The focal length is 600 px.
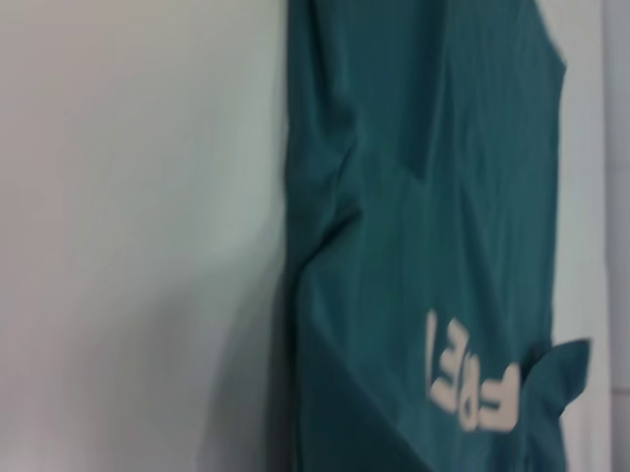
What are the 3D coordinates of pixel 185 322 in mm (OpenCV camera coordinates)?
(-42, 28, 204)

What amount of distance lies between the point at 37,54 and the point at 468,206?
32.0 cm

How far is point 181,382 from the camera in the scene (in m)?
0.201

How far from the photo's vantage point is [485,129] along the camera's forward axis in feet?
1.620

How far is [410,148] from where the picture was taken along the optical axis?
0.354m

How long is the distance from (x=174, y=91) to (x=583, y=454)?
687 mm

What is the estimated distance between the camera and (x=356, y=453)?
0.839 feet

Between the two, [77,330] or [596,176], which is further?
[596,176]

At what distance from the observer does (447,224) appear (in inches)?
14.92

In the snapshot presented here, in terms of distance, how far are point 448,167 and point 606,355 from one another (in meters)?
0.664

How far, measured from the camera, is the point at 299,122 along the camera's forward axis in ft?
0.865

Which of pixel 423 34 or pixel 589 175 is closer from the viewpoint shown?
pixel 423 34

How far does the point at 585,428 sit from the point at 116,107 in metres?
0.719

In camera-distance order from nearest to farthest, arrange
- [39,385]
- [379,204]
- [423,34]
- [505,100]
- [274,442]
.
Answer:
[39,385]
[274,442]
[379,204]
[423,34]
[505,100]

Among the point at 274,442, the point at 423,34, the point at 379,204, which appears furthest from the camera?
the point at 423,34

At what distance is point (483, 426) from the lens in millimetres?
422

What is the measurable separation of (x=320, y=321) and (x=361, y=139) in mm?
89

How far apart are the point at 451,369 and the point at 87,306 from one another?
27.1 cm

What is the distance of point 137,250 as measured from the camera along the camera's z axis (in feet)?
0.622

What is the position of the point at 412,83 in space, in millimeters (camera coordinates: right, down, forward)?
(64, -97, 370)

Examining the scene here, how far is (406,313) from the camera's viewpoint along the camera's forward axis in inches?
12.45

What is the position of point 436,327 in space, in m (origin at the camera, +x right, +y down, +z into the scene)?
(0.078, 0.054, 0.368)

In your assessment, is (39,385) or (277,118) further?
(277,118)
